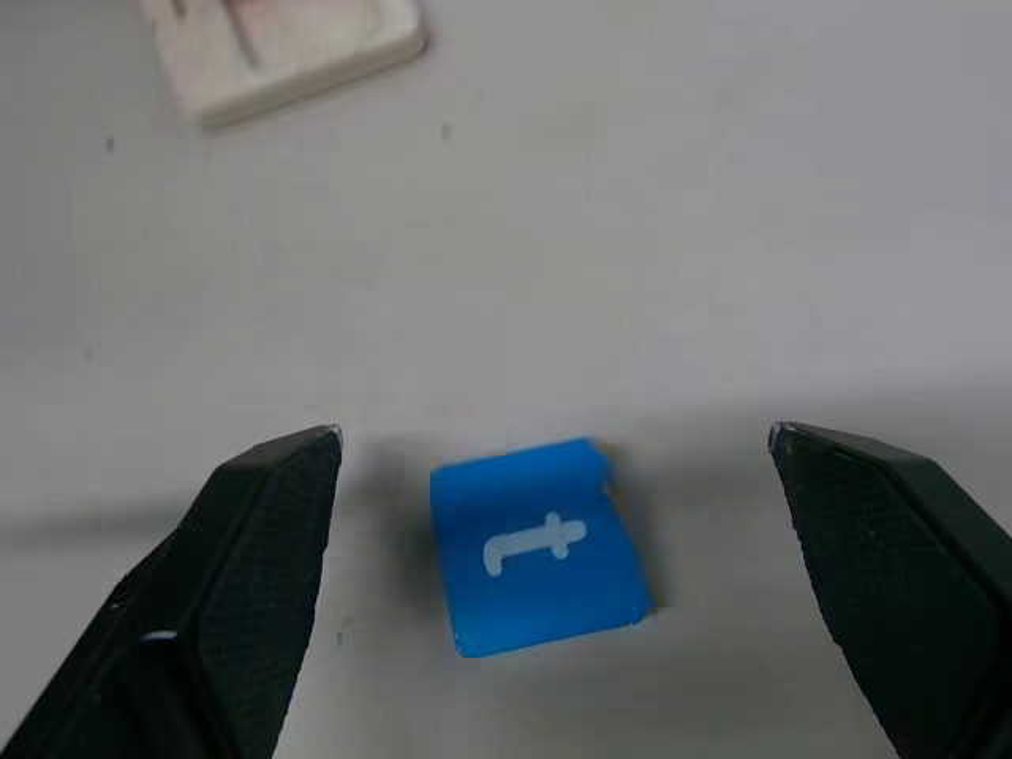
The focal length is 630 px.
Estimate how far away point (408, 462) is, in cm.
11.1
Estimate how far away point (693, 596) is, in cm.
9.8
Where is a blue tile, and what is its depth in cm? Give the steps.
Position in the image: (539, 562)
Edges: (519, 453), (557, 639)
Apparent span = sqrt((557 - 519)^2 + (639 - 453)^2) = 190 px
True span ≈ 2.9 cm
Distance from the camera = focal length * true span / apparent span = 630 * 2.9 / 190 = 9.6 cm
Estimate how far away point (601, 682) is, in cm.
9.4
